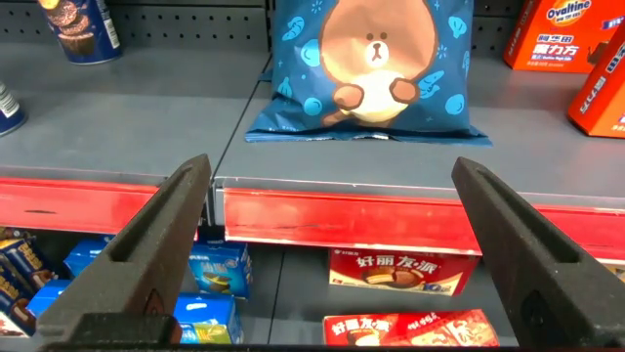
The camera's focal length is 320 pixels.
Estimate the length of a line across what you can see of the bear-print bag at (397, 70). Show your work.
Real size ≈ 16.2 cm
Edge pixels: (272, 69), (468, 72)
Apparent size = sqrt((468 - 272)^2 + (72 - 69)^2) = 196 px
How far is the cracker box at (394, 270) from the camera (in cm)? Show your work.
Real size ≈ 24.3 cm
Edge pixels: (330, 266), (469, 276)
Apparent size = sqrt((469 - 330)^2 + (276 - 266)^2) = 139 px
Distance = focal length * real size / apparent size = 320 * 24.3 / 139 = 55.9 cm
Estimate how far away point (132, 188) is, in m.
0.25
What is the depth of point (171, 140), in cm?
28.8
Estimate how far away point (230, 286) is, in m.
0.57
